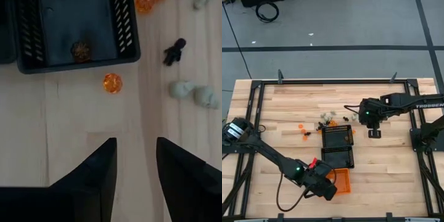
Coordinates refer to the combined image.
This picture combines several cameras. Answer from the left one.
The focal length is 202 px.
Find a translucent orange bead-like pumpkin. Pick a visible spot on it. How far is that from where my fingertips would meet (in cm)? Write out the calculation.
Where the fingertips would meet: at (135, 146), depth ~ 10.9 cm
Translucent orange bead-like pumpkin: at (111, 82), depth ~ 23.1 cm
Forward = object depth - fingertip depth = 23.1 - 10.9 = 12.2 cm
Right of the fingertips ~ -1.5 cm
Down from the fingertips ~ -5.2 cm
Distance = sqrt(forward**2 + right**2 + down**2) = sqrt(12.2**2 + (-1.5)**2 + (-5.2)**2) = 13.3 cm
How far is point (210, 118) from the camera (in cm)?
25.7
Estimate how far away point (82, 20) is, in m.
0.23
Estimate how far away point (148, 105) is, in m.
0.25
